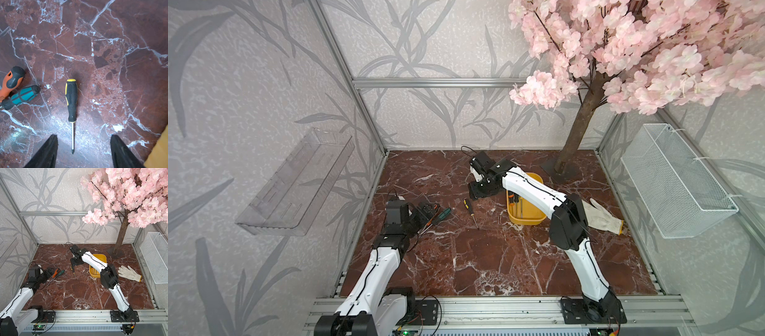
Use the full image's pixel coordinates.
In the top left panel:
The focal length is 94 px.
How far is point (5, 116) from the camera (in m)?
0.25
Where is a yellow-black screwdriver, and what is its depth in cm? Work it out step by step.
Location: (72, 100)
Edge pixels: (71, 78), (71, 151)
Apparent size = 151 - 78 = 73 px
Real size ≈ 15.6 cm
Distance = focal length * real size / apparent size = 94 * 15.6 / 73 = 20.1 cm
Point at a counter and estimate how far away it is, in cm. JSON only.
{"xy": [112, 43], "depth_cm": 18.6}
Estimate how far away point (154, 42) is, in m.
0.17
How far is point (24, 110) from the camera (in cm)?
23.6
